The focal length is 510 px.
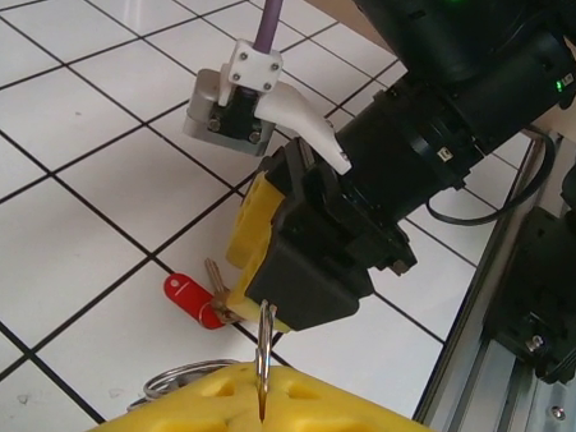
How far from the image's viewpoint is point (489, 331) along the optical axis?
40.4 cm

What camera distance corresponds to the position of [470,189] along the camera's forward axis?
0.533 metres

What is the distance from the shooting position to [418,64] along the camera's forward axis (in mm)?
205

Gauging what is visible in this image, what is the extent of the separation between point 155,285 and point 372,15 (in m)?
0.218

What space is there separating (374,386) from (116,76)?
346mm

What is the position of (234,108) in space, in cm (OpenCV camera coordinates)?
(-2.4, -4.7, 21.9)

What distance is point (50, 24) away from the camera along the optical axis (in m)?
0.476

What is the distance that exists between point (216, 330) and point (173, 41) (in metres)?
0.343

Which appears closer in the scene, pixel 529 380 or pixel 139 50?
pixel 529 380

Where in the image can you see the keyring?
(262, 347)

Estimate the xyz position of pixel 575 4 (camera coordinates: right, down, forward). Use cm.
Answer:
(10.7, -7.9, 19.4)

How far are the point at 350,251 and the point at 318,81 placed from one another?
1.237 ft

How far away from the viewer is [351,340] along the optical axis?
355mm

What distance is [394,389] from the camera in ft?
1.114

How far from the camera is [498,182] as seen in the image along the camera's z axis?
564mm

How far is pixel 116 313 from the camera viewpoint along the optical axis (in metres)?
0.304

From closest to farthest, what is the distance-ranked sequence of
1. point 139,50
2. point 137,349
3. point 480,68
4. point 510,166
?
point 480,68
point 137,349
point 139,50
point 510,166

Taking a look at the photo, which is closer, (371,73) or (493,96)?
(493,96)
